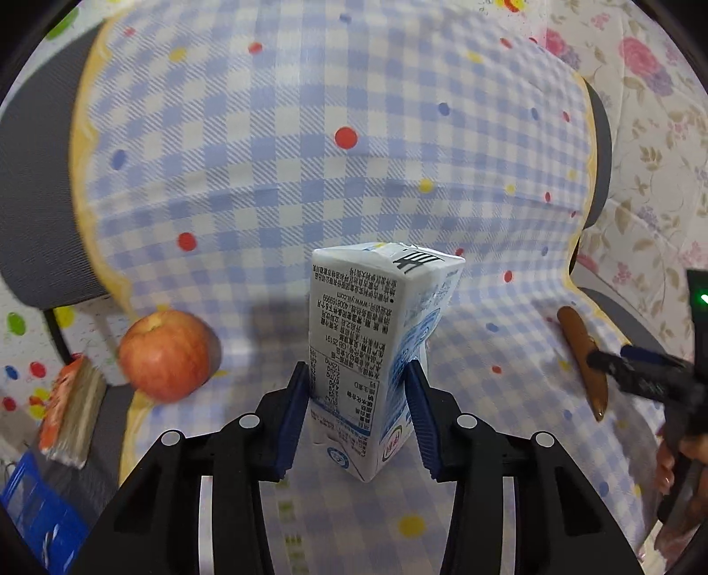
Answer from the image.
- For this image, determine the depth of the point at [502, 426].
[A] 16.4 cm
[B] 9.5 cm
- [A]
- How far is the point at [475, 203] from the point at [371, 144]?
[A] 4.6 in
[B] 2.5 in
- [A]
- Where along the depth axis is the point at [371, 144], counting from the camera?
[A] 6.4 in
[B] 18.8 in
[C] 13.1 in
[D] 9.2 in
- [A]
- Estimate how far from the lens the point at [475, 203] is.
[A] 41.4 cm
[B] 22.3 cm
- [B]
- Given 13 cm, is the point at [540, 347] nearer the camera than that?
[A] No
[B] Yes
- [A]
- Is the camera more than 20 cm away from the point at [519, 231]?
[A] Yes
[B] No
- [A]
